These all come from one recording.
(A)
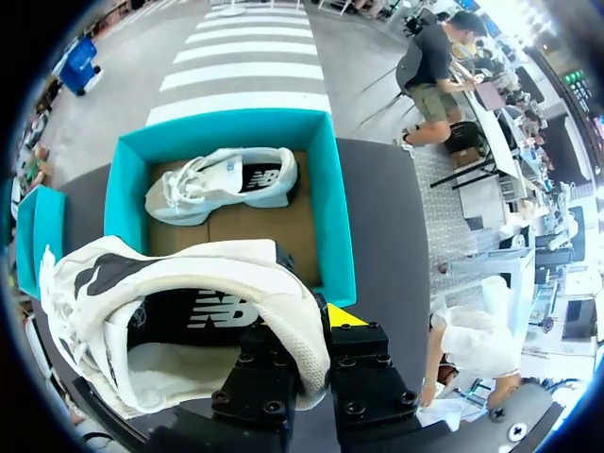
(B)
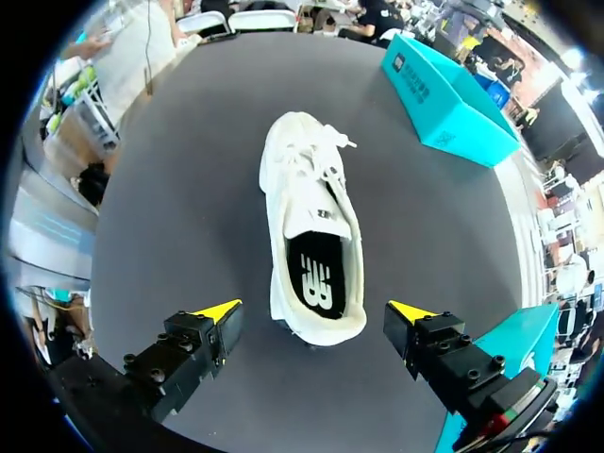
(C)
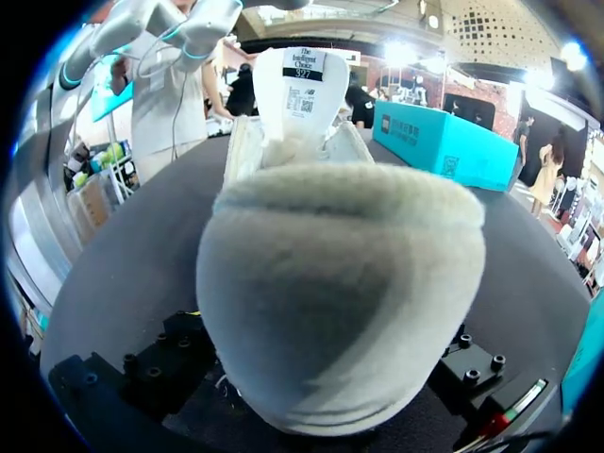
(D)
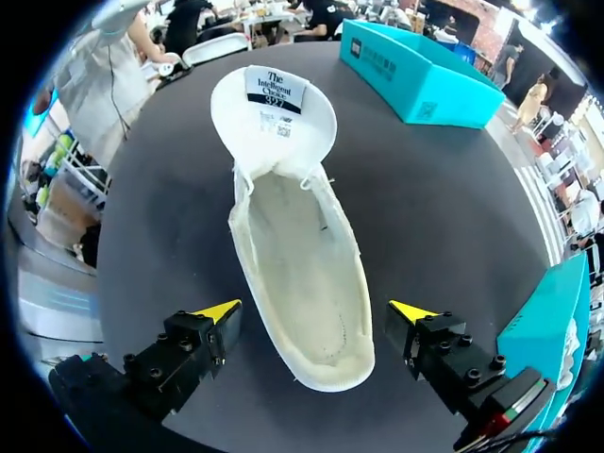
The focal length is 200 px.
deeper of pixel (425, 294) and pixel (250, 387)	pixel (425, 294)
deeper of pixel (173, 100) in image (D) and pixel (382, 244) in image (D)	pixel (173, 100) in image (D)
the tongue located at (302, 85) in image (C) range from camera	0.4 ft
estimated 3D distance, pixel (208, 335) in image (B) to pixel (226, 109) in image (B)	1.2 ft
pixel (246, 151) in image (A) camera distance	0.9 ft
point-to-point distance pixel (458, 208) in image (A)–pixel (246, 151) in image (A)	6.8 ft
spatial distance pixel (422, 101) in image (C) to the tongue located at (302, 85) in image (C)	14.6 ft
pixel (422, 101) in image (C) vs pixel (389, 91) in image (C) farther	pixel (389, 91) in image (C)
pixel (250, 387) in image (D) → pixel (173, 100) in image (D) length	2.2 ft
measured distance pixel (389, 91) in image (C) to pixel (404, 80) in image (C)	2.0 ft
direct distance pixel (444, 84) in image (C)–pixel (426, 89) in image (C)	3.9 ft
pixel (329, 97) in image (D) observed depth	1.1 ft
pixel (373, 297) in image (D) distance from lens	0.7 ft
